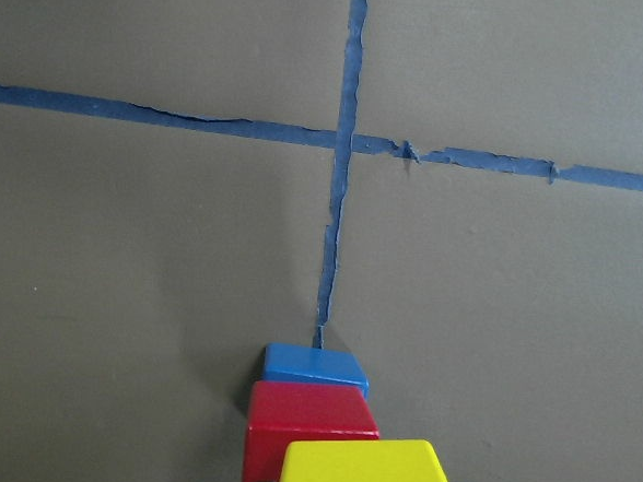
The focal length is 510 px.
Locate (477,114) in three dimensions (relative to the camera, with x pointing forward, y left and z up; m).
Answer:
(0.293, -0.090, 0.073)

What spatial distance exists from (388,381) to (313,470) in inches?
5.91

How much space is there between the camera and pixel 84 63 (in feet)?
0.886

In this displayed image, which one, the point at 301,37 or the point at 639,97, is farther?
the point at 639,97

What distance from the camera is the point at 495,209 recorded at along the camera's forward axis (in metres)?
0.297

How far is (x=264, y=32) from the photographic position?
0.914ft

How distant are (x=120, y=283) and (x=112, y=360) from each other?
0.138 ft

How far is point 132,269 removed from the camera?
0.277 metres

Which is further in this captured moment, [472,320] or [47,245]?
[472,320]

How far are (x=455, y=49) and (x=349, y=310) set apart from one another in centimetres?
16.2

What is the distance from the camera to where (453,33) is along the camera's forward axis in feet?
0.950

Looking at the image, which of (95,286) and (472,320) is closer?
(95,286)

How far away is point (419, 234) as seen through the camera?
0.960ft

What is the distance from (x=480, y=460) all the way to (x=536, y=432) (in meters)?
0.038

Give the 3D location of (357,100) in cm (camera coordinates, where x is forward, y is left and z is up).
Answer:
(28.5, -2.0, 7.9)

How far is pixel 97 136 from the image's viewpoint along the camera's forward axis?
272 millimetres

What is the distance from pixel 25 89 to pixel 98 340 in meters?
0.139

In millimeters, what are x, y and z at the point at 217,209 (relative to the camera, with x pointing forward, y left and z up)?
(281, 57, 17)

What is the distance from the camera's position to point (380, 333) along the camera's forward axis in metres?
0.293

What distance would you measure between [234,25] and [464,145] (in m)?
0.145

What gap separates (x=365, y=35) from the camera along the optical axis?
0.933 feet
